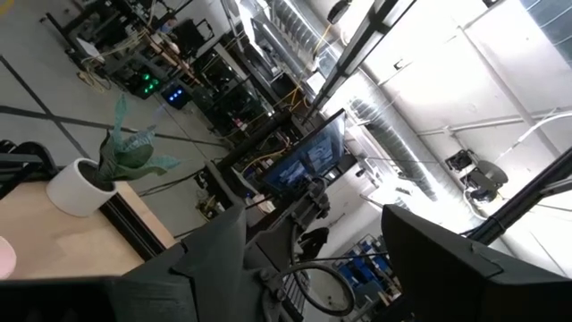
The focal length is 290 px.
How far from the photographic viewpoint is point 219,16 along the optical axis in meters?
4.78

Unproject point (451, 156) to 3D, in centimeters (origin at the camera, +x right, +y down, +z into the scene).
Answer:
(202.5, -8.7, 356.7)

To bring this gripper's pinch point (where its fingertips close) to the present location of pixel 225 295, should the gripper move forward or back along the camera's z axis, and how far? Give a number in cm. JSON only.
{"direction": "back", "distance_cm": 2.9}

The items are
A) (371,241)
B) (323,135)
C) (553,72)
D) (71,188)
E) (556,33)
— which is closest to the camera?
(71,188)

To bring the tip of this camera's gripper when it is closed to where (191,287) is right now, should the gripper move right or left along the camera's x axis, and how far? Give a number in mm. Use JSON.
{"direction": "left", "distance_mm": 30}

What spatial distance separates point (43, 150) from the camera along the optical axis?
55.5 centimetres

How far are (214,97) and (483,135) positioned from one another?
401.6cm

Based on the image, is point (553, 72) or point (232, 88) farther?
point (232, 88)

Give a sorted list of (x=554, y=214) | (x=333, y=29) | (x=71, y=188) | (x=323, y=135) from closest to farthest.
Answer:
(x=71, y=188) → (x=323, y=135) → (x=554, y=214) → (x=333, y=29)

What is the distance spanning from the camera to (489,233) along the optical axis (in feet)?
2.18

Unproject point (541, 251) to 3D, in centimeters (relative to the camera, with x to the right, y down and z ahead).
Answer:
(303.1, 105.1, 343.7)

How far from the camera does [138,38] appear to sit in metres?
3.77

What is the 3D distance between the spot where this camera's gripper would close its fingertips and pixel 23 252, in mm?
522

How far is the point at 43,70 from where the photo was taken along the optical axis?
8.985 ft

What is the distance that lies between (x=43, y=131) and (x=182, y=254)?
279.3 centimetres

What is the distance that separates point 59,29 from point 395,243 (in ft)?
15.50

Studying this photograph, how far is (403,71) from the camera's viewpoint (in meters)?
3.52

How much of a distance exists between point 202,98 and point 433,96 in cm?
361.3

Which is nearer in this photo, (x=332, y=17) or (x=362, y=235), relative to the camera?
(x=332, y=17)

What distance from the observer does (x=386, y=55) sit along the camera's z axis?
3.56 m

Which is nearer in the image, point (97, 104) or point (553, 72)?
point (553, 72)

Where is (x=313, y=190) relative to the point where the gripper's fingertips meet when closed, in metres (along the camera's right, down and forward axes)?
(0.032, 0.026, 0.378)

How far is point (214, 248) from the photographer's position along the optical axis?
0.234 feet

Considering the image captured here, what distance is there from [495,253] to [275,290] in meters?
0.23

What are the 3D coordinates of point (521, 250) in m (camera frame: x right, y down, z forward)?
(3.028, 1.127, 3.721)

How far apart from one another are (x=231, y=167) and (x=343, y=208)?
4.03 m

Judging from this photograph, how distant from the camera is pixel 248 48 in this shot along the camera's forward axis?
5.02 meters
